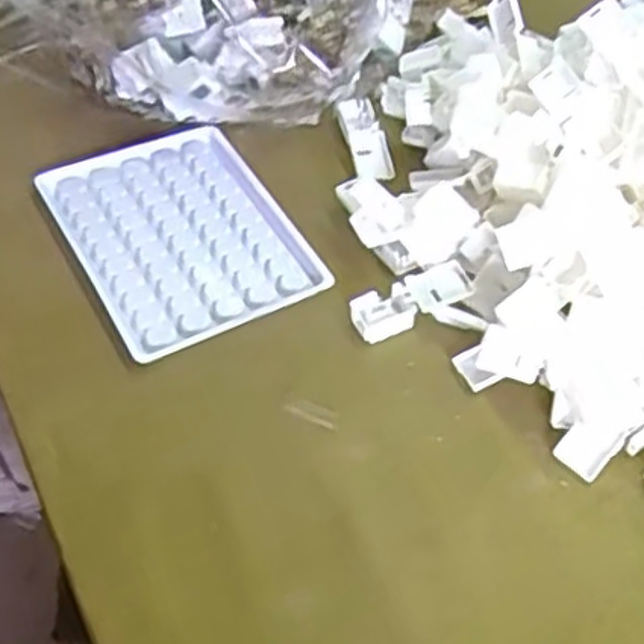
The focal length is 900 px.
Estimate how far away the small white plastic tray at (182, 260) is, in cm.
42.3
